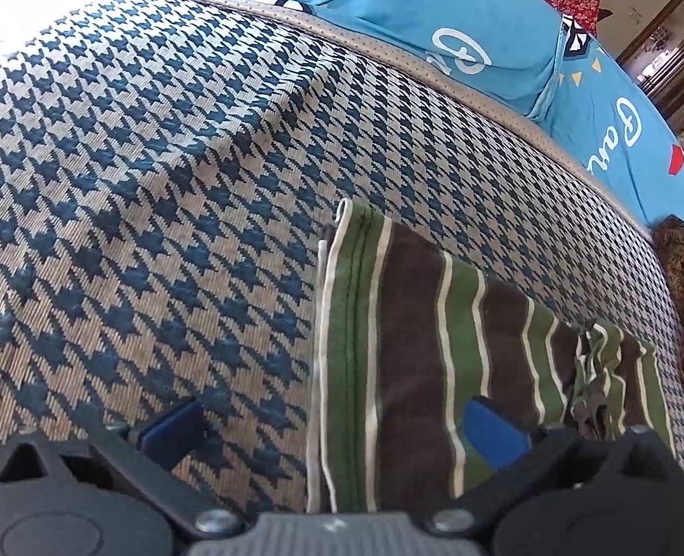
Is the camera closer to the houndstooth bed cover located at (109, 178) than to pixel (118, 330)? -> No.
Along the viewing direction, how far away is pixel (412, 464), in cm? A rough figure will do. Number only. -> 17
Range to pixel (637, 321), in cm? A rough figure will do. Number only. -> 40
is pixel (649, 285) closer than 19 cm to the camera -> No.
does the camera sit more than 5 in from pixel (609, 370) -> Yes.
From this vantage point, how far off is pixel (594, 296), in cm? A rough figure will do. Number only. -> 37
